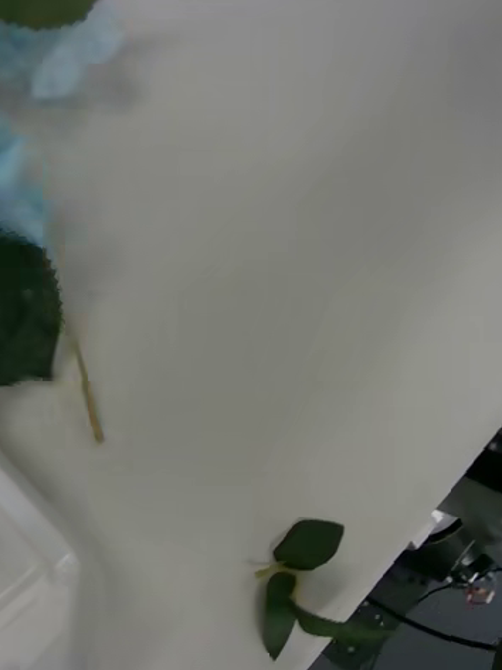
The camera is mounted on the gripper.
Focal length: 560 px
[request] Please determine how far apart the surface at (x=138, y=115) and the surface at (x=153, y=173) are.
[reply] A straight line from the surface at (x=138, y=115) to the surface at (x=153, y=173) would be 36 mm long.
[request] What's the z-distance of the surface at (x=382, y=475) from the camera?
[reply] The surface at (x=382, y=475) appears at a camera distance of 401 mm.
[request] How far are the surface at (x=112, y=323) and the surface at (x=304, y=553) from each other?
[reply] As the crow flies, the surface at (x=112, y=323) to the surface at (x=304, y=553) is 194 mm.
